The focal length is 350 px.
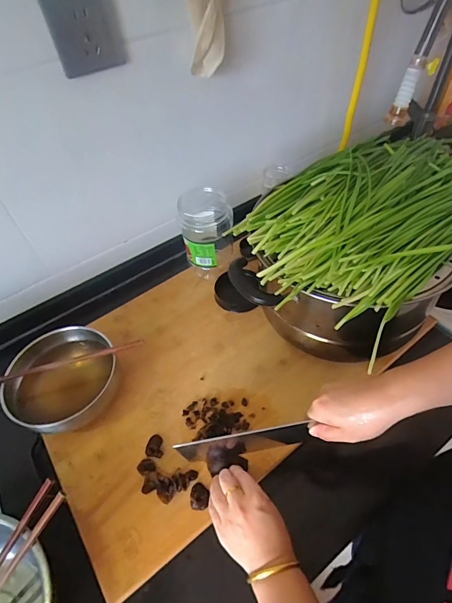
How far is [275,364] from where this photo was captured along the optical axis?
0.542 meters

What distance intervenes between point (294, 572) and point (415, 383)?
0.224 metres

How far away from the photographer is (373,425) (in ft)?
1.127

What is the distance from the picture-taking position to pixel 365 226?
0.403 m

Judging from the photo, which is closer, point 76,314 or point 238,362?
point 238,362

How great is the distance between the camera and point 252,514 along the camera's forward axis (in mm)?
361

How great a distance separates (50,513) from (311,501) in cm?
37.2

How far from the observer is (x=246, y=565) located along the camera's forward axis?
0.360 m

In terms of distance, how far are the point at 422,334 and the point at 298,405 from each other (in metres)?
0.261

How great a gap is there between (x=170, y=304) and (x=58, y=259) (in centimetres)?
21.6

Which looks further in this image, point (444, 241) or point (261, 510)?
point (444, 241)

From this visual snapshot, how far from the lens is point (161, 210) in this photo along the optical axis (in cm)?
69.9

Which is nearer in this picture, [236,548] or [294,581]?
[294,581]

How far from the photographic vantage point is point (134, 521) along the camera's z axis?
420mm

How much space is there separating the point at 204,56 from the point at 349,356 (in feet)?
1.562

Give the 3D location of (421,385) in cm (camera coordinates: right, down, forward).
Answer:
(18.6, 8.0, 32.3)

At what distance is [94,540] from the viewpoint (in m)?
0.413

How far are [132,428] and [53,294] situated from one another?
12.27 inches

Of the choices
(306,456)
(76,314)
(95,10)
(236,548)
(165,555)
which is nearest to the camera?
(236,548)

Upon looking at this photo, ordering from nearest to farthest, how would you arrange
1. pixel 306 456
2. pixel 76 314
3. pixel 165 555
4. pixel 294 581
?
pixel 294 581 → pixel 165 555 → pixel 306 456 → pixel 76 314

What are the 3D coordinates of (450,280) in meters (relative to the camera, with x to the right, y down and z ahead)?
(0.266, -0.025, 0.406)

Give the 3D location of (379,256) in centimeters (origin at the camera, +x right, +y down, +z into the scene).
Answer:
(17.3, -5.1, 38.6)

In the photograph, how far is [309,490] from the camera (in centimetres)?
53.7
